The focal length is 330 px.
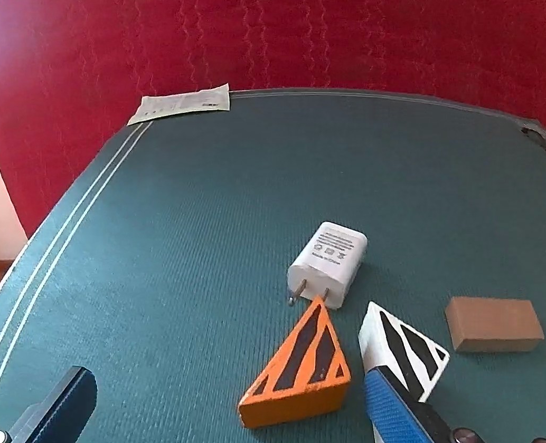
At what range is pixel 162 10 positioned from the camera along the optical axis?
1.440ft

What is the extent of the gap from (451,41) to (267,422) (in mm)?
621

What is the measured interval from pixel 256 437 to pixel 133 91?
0.568 metres

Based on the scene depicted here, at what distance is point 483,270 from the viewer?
182 mm

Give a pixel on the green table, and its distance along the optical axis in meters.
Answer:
(176,241), 0.209 meters

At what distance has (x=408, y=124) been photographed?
378 millimetres

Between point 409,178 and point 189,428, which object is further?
point 409,178

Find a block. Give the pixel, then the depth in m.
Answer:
(493, 331), 0.131 m

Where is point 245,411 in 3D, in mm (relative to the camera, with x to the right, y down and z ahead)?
(-9, 68, 103)

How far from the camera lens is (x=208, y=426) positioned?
11.3 cm

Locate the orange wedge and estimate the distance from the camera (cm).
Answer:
(301, 376), 10.7 cm

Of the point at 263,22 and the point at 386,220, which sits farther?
the point at 263,22

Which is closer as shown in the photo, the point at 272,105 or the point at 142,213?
the point at 142,213

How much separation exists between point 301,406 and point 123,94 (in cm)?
57.6

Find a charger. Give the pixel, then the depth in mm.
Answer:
(327, 262), 158 mm

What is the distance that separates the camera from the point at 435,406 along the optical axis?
0.116 meters

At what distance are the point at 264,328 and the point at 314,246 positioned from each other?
4.9cm

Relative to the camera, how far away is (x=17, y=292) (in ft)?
0.568

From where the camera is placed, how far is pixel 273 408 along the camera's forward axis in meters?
0.104

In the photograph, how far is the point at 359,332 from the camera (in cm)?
15.0

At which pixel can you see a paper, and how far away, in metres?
(184, 103), 0.445 metres

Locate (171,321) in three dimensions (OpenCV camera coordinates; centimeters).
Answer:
(-5.2, 5.1, 15.8)
